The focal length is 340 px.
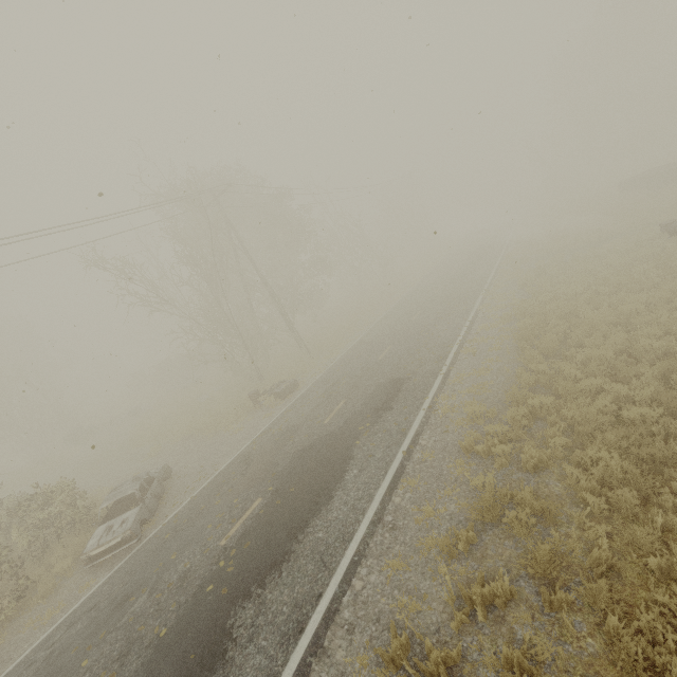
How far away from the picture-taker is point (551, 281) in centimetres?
1559

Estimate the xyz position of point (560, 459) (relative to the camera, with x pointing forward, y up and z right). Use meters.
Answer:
(7.03, -2.51, 4.60)

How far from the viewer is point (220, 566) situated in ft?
25.5

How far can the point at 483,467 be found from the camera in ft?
25.0

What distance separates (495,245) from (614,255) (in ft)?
52.9

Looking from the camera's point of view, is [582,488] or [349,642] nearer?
[349,642]

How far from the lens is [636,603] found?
4.55 metres

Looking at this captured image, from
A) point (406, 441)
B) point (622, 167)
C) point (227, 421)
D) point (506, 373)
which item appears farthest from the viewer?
point (622, 167)

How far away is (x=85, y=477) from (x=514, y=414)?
77.2 ft

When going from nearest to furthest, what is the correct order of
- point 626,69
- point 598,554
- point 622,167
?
point 598,554 → point 626,69 → point 622,167

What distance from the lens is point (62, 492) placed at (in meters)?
12.9

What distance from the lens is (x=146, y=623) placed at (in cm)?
714

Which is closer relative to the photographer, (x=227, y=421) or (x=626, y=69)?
(x=227, y=421)

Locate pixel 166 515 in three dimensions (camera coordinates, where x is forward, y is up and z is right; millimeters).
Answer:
(11391, -5962, -5784)

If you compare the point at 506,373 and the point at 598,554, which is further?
the point at 506,373

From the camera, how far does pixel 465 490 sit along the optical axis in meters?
7.23

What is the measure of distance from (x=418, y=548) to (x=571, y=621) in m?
2.50

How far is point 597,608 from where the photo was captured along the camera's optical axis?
4.52 m

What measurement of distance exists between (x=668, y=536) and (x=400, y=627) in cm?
429

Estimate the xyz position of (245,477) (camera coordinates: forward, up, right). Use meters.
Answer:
(11.09, -4.56, -3.03)

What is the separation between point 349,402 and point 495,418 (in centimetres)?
552
